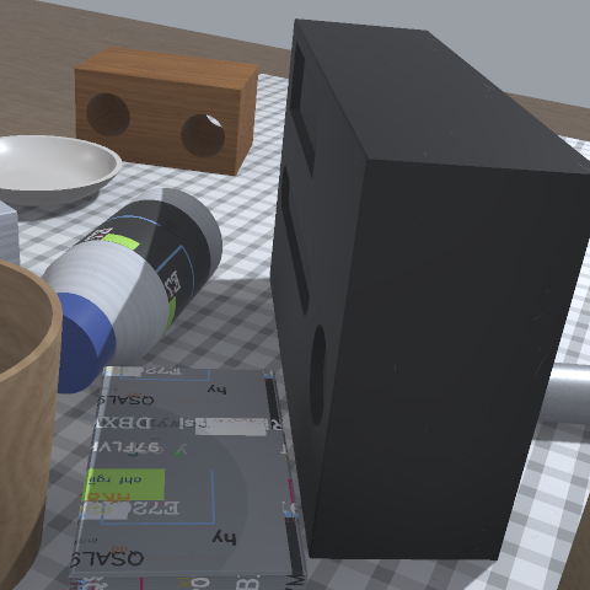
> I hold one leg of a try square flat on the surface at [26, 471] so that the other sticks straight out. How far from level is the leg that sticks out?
6°
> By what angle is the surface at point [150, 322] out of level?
86°
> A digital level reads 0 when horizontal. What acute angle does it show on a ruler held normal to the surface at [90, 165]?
51°
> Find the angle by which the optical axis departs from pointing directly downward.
63°
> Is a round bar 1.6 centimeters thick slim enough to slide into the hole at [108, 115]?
Yes
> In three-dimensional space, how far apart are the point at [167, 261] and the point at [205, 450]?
10.3 centimeters
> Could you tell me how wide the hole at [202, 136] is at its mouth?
2.6 centimeters
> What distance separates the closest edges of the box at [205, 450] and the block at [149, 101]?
26.0 centimeters
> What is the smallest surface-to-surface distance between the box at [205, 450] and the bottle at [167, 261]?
1.8 centimeters
